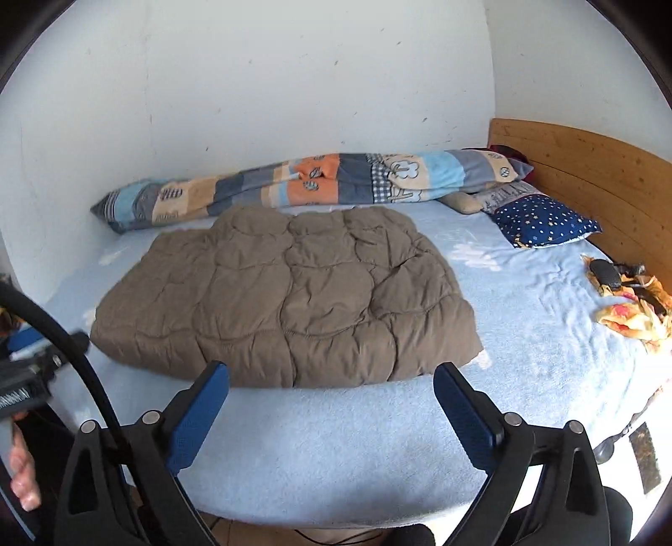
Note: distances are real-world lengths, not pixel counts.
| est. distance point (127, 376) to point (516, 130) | 1570 mm |
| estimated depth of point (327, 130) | 1116 mm |
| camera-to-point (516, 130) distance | 820 mm |
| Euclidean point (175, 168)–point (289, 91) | 766 mm |
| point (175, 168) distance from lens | 1171 mm |
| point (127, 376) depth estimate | 272 mm |
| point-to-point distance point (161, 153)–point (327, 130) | 974 mm |
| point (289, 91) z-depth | 989 mm |
